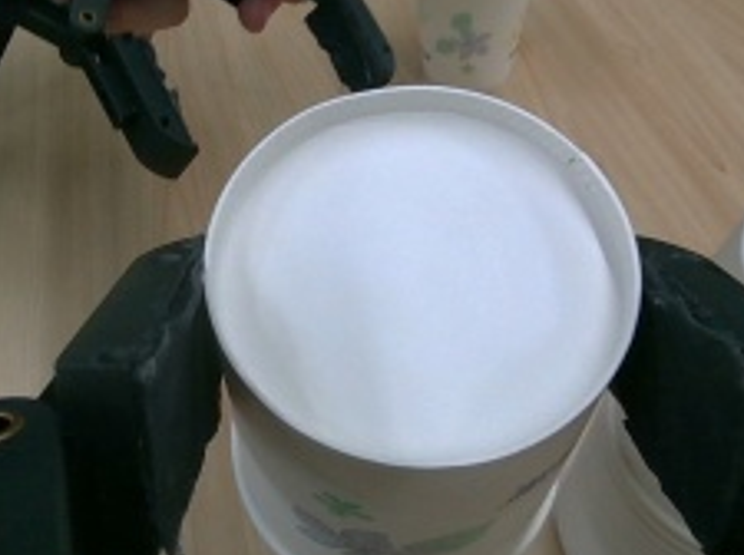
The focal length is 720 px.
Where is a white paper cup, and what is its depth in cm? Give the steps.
Location: (421, 259)
Edge pixels: (230, 376), (637, 308)
Apparent span = √((637 - 230)² + (376 - 308)²) = 413 px
True span ≈ 4.6 cm
Depth = focal length × true span / apparent span = 720 × 4.6 / 413 = 8.0 cm
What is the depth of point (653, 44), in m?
0.435
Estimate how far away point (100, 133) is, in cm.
43.0
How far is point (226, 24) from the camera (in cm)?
48.1
